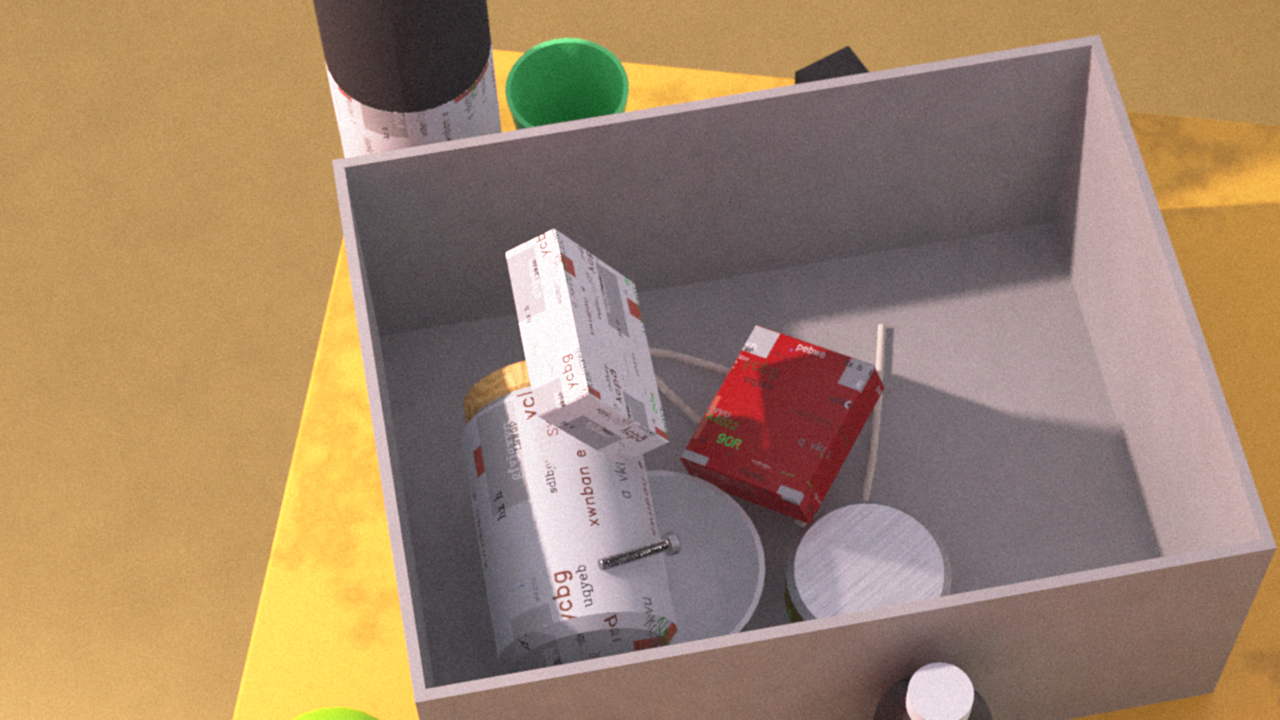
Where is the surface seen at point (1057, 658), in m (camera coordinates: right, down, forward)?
(0.203, 0.145, 1.255)

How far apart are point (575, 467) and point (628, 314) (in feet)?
0.271

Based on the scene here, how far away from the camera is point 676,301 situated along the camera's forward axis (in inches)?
57.38

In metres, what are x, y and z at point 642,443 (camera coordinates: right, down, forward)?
(0.001, 0.041, 1.262)

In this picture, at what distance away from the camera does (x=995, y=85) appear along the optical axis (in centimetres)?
135.0

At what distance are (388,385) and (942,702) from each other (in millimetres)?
400

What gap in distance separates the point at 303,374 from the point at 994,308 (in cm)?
86.8

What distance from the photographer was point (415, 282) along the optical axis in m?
1.409

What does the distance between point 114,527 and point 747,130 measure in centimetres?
93.6

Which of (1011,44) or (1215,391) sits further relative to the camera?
(1011,44)

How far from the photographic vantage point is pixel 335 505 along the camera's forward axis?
55.13 inches

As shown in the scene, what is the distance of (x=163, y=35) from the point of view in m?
2.354

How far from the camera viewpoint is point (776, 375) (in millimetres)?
1365

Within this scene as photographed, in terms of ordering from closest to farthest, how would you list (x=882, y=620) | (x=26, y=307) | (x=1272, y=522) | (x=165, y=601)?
(x=882, y=620), (x=1272, y=522), (x=165, y=601), (x=26, y=307)

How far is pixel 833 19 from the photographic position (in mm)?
2349

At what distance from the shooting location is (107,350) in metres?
2.188

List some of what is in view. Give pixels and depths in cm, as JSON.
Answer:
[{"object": "box", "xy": [783, 423], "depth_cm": 134.9}, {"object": "bolt", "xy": [643, 552], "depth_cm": 124.7}]

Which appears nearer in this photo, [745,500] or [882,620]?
[882,620]
